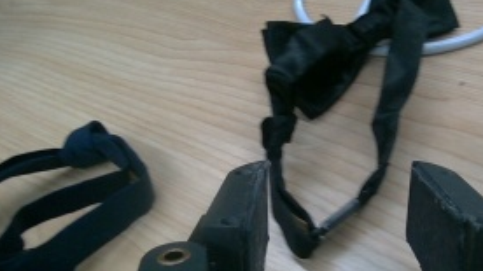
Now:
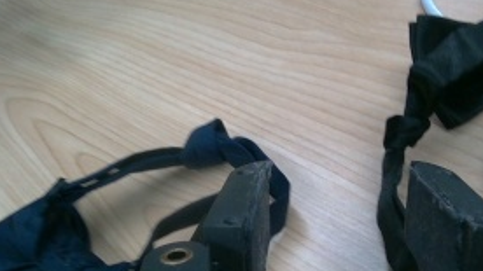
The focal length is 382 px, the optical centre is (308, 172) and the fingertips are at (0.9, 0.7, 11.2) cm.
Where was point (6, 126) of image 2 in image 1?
out of view
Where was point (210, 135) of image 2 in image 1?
[86, 135]
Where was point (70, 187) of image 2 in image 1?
out of view
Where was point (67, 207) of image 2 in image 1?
out of view
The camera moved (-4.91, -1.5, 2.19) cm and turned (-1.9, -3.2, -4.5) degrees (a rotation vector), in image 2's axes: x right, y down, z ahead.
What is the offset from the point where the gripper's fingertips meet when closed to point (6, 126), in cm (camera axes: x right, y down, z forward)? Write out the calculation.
In image 1: out of view, so can't triangulate
Depth by eye ≈ 21.6 cm
Right of the camera ≈ -17.3 cm
Down from the camera ≈ -2.6 cm
Offset = (right, down, depth) - fingertips = (-17.3, -2.6, 21.6) - (0.9, 0.7, 11.2) = (-18.2, -3.3, 10.4) cm
Between the fingers? no
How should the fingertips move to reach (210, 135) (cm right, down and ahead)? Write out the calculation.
In image 1: (86, 135)
Lens distortion: small
Corrected for the turn = (86, 135) rotated by (1.9, 3.2, 4.5) degrees = (117, 107)
Shift in x = 117 - 210 = -93 px
Pixels from centre = 117 - 308 = -191 px
Depth = (focal length · move right - pixels from centre · move ahead) / shift = (382 · (-4.91) - (-191) · 2.19) / (-93) = (-1875.62 - (-418.29)) / (-93) = -1457.33 / (-93) = 15.7 cm
Right of the camera = (x - centre x) · depth / focal length = (210 - 308) · 15.7 / 382 = -4.0 cm
Down from the camera = (y - centre y) · depth / focal length = (135 - 172) · 15.7 / 382 = -1.5 cm
Offset = (right, down, depth) - fingertips = (-4.0, -1.5, 15.7) - (0.9, 0.7, 11.2) = (-4.9, -2.2, 4.5) cm
Between the fingers? no
